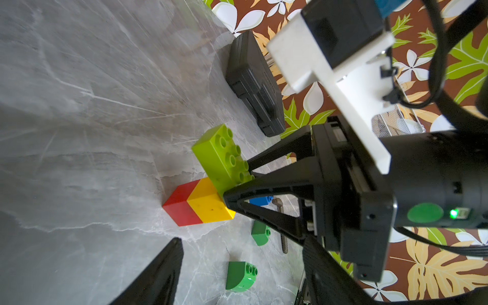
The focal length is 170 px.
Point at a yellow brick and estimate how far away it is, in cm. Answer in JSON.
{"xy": [206, 201], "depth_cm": 15.8}
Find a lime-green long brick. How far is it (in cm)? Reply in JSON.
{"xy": [216, 150], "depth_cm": 12.7}
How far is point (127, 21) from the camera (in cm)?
21.1
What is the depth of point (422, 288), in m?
0.53
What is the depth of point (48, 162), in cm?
12.1
